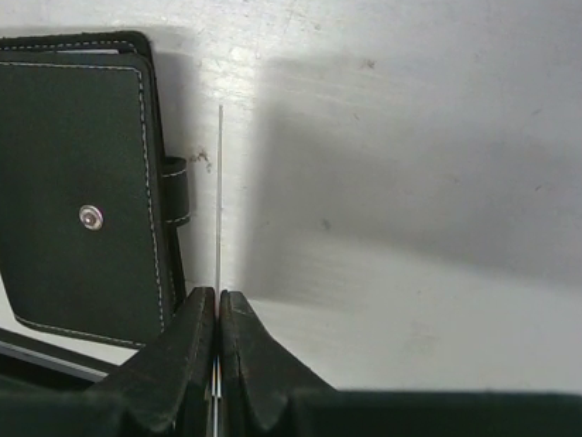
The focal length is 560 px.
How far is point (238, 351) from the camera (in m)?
0.096
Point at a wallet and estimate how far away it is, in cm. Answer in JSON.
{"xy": [84, 198], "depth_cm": 17.9}
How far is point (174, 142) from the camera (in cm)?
18.4
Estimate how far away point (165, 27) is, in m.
0.167
